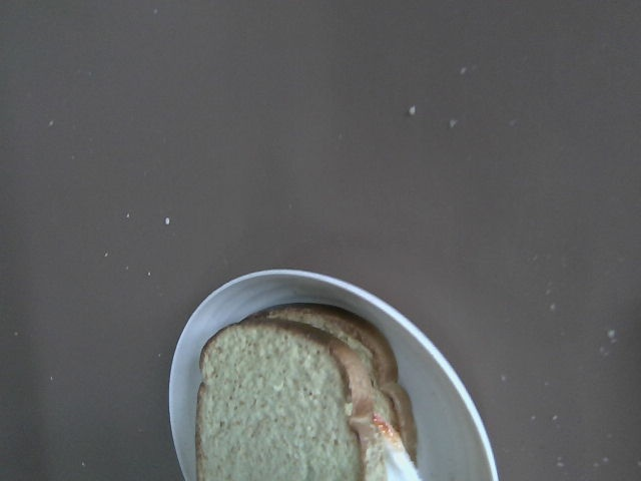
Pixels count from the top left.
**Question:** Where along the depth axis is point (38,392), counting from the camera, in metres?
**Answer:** 0.435 m

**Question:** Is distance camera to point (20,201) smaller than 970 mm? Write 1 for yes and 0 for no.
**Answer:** 1

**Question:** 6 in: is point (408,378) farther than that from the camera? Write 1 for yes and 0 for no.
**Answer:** 1

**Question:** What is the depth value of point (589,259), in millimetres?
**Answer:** 190 mm

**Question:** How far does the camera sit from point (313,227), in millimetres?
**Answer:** 255 mm

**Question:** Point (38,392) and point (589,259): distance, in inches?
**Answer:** 18.5 in

